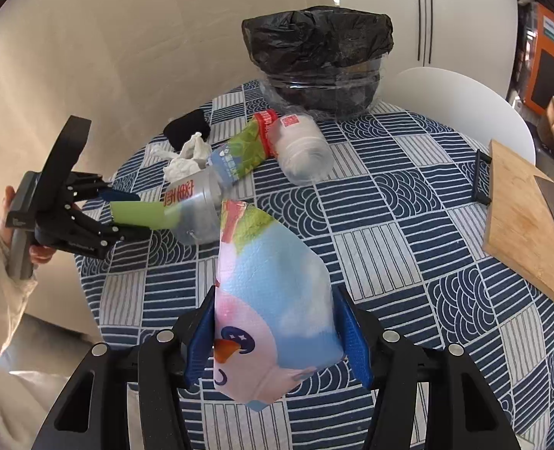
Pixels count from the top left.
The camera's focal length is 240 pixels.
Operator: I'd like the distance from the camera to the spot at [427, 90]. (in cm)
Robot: Roughly 39.7 cm
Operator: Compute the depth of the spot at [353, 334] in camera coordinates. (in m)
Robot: Roughly 0.083 m
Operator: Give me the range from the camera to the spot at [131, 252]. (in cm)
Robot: Roughly 27.5 cm
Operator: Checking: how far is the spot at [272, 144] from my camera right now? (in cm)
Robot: Roughly 27.3 cm
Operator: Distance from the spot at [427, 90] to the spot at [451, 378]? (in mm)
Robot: Roughly 579 mm
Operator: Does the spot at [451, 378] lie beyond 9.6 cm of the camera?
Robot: No
